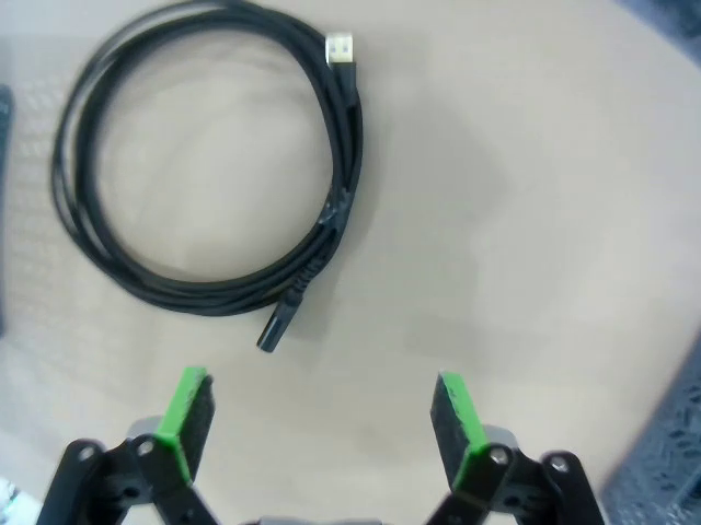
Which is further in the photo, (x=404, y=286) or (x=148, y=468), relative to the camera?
(x=404, y=286)

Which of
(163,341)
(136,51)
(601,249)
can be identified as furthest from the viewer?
(163,341)

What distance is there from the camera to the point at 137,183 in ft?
0.64

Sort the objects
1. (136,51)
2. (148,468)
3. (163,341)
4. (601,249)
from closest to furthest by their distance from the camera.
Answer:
1. (148,468)
2. (136,51)
3. (601,249)
4. (163,341)

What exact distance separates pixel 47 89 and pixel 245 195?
0.507 feet

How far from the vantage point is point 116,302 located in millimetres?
219

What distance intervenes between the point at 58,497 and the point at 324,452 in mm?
208

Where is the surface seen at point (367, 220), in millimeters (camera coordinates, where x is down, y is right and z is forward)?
(-26, 8, 200)

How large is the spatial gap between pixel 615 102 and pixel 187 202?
242mm

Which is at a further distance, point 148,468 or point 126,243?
point 126,243

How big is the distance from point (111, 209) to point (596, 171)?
10.83 inches

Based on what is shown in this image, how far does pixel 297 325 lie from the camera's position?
219 mm

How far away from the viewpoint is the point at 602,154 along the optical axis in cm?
18.3

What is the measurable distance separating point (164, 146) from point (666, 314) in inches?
13.08

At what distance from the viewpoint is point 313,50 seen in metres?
0.16

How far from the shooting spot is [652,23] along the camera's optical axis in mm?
154

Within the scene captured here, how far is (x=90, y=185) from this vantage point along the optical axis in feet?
0.62

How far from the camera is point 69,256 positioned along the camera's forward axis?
21.0 cm

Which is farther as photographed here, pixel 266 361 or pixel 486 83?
pixel 266 361

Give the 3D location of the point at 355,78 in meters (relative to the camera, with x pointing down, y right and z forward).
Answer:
(-0.089, 0.002, 0.169)

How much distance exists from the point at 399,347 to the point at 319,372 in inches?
1.94

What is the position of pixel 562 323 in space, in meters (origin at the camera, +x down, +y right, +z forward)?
(0.031, 0.127, 0.215)

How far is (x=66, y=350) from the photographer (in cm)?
23.3
